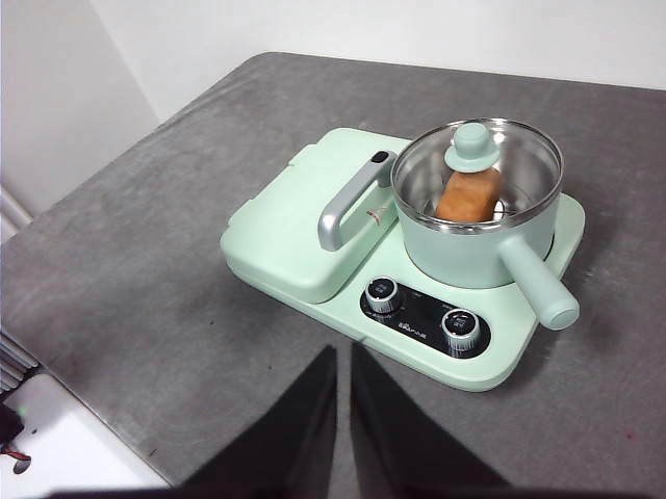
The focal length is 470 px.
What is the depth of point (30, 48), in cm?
124.9
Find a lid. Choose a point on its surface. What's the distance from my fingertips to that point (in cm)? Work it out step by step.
Where the fingertips would meet: pixel (345, 360), depth ≈ 12.3 cm
Lid: pixel (272, 248), depth ≈ 53.1 cm
Forward = object depth - fingertip depth = 53.1 - 12.3 = 40.8 cm
Right of the fingertips ≈ -8.0 cm
Down from the fingertips ≈ -2.8 cm
Distance = √(forward² + right² + down²) = √(40.8² + (-8.0)² + (-2.8)²) = 41.7 cm
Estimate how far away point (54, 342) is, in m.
0.631
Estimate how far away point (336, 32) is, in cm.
97.5
